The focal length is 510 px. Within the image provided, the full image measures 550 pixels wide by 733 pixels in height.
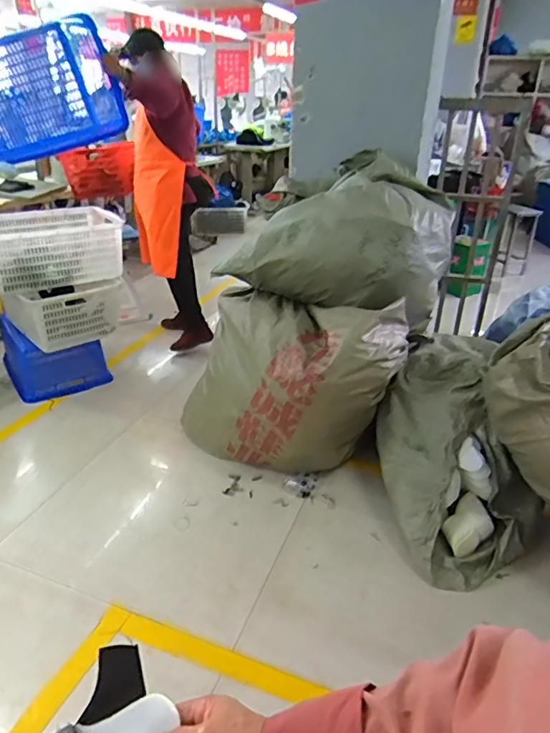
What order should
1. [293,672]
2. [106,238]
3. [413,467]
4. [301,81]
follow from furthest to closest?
[106,238], [301,81], [413,467], [293,672]

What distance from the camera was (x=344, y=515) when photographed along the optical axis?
1.572 meters

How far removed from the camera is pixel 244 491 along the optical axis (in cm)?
170.0

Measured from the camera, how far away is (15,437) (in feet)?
6.246

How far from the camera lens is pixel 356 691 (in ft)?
1.409

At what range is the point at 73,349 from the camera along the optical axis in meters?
2.154

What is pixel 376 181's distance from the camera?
5.018ft

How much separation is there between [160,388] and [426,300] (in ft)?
4.342

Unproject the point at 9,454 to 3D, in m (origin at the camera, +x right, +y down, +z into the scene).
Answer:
(-0.980, 0.327, 1.867)

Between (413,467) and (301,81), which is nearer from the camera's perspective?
(413,467)

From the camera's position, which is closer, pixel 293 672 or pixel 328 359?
pixel 293 672

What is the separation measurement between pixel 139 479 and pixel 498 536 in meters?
1.158

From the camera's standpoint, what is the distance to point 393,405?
1670 mm

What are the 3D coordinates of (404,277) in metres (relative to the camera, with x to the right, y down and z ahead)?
(0.414, -0.284, 1.609)

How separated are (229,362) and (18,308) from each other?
927mm

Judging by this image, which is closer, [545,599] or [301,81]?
[545,599]

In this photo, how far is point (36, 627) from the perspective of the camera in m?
1.263

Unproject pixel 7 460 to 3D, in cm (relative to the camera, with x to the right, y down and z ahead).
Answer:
(-98.1, 34.5, 185.4)

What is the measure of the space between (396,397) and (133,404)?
1.150 m

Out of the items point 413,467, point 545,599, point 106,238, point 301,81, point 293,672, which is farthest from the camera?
point 106,238

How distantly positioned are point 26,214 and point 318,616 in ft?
6.614

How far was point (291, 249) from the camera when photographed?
5.196 feet

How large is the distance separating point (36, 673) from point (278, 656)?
0.561 metres
